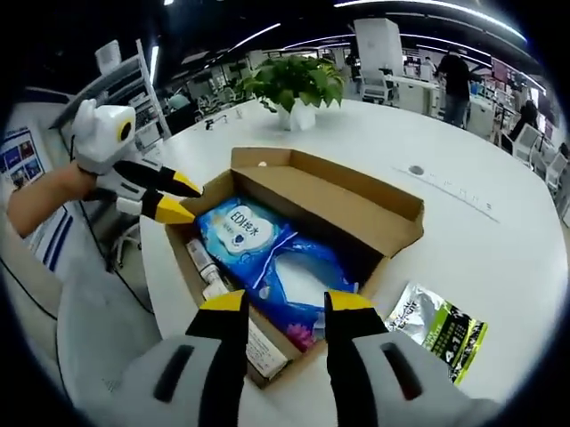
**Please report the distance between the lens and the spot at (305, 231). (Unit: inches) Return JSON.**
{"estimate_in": 9.2}

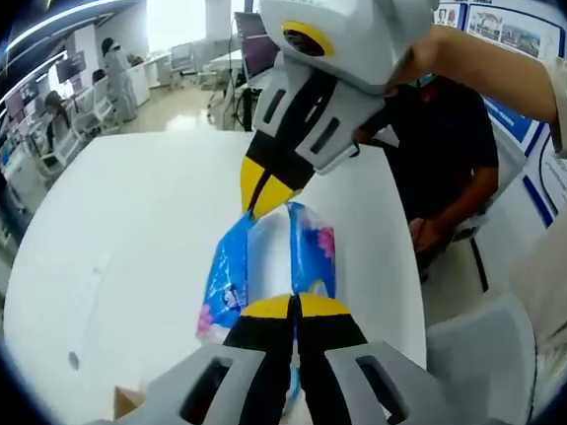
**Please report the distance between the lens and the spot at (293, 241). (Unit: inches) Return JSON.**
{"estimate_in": 5.9}

